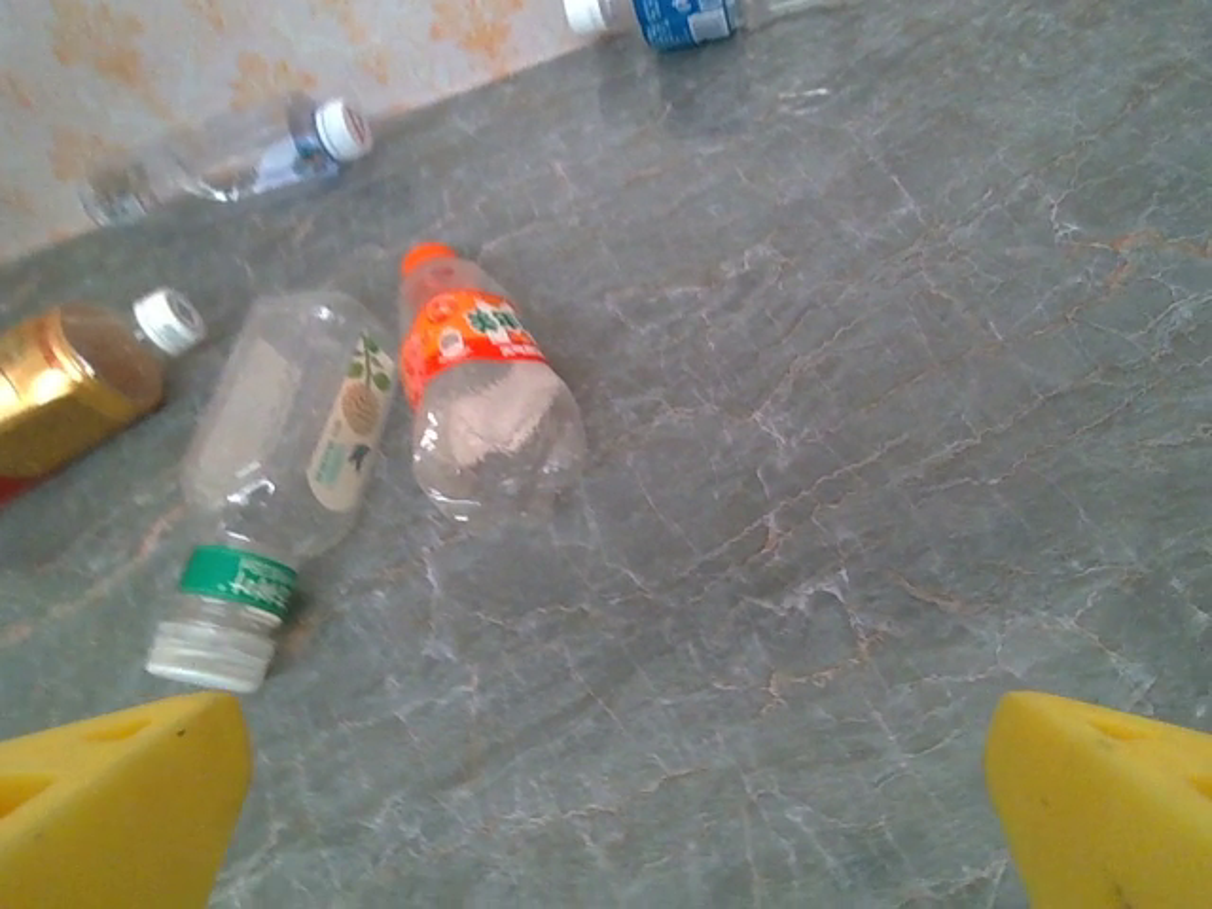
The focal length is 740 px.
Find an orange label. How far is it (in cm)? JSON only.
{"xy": [461, 326], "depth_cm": 28.4}
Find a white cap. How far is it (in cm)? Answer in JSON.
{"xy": [165, 317], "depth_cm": 36.9}
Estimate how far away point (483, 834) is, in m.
0.244
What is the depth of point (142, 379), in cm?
38.3
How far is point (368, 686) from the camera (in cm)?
28.3
